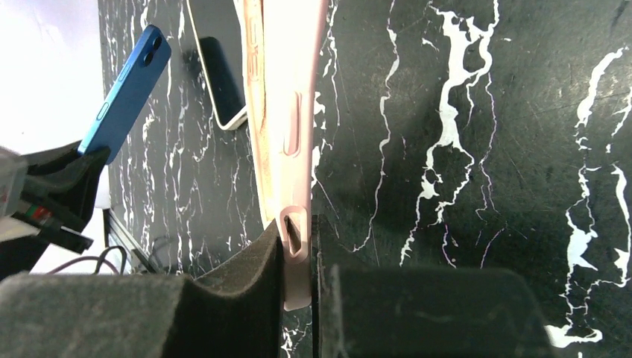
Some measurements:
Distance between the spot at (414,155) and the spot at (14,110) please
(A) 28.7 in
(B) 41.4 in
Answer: A
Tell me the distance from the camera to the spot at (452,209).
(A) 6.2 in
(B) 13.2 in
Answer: A
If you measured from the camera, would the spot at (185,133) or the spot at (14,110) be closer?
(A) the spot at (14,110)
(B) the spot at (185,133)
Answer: B
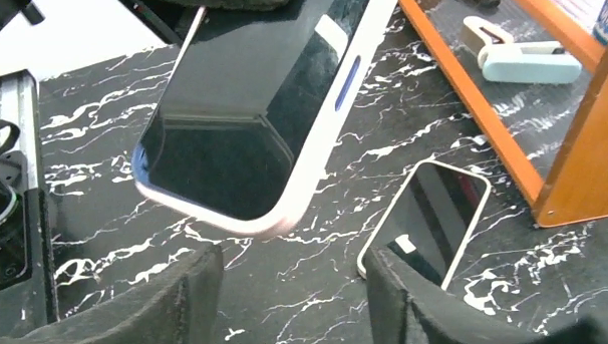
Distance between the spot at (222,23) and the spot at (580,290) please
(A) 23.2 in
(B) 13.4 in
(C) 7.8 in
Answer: B
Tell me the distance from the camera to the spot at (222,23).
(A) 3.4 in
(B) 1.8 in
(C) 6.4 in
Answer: C
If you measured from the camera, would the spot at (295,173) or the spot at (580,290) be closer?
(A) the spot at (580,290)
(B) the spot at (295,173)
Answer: B
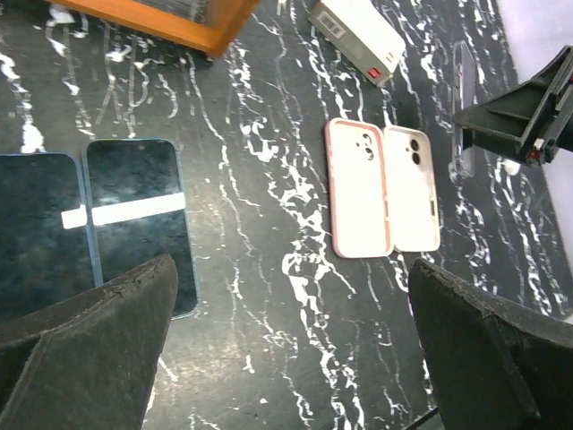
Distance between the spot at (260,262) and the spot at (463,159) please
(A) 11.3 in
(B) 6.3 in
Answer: A
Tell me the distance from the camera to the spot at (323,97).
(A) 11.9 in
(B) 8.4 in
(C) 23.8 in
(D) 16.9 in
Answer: D
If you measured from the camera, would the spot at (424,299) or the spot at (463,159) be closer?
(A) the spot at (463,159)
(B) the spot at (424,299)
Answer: B
